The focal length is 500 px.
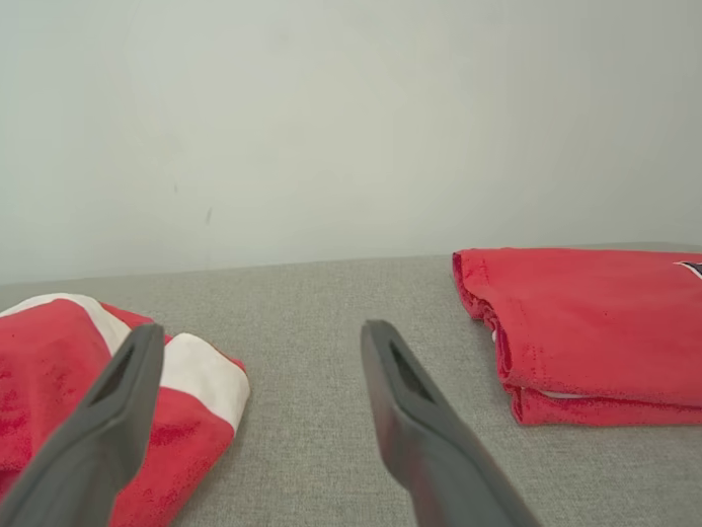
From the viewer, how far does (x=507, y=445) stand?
24.7 centimetres

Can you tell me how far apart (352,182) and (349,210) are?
0.032 metres

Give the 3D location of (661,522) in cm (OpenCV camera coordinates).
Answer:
(13.1, 10.9, 21.3)

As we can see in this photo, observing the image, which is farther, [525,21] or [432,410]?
[525,21]

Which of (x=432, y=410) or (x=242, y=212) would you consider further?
(x=242, y=212)

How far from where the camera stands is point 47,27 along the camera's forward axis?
1.628ft

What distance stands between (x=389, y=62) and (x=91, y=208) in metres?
0.375

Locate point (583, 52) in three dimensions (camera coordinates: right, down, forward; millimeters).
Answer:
(224, -204, 540)

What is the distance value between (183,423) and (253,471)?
4.6cm

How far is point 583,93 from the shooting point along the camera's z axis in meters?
0.554

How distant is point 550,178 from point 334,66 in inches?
10.36

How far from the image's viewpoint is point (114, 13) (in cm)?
49.7

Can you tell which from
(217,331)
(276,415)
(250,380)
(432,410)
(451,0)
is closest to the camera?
(432,410)

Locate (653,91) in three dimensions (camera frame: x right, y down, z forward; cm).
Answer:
(30.0, -17.0, 55.7)

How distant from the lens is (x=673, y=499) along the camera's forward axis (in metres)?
0.223

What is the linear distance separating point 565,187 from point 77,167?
1.812ft

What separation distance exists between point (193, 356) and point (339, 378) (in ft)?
0.294

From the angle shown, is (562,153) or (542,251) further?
(562,153)

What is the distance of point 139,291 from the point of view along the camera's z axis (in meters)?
0.411

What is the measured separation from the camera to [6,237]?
580mm

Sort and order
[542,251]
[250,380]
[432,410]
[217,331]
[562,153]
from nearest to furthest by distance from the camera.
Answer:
[432,410]
[250,380]
[217,331]
[542,251]
[562,153]

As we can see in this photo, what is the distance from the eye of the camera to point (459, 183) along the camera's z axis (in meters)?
0.585

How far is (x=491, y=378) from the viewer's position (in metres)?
0.292
